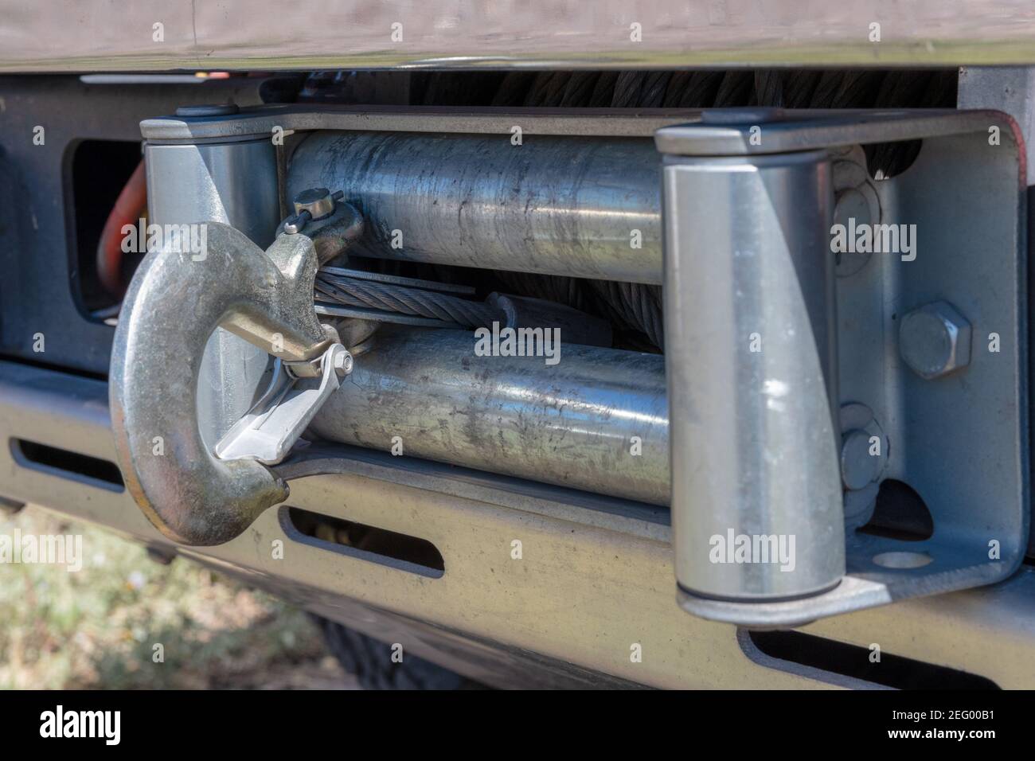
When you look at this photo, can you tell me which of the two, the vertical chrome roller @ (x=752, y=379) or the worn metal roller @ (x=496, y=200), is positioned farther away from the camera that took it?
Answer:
The worn metal roller.
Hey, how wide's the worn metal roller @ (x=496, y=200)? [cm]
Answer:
4.2 centimetres.
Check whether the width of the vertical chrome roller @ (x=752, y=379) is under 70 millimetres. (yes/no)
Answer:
Yes.
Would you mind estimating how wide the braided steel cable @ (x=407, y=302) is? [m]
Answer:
0.009 metres.
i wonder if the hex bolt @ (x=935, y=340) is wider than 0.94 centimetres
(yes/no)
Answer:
Yes.
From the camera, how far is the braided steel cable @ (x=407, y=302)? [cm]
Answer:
67.6 centimetres.
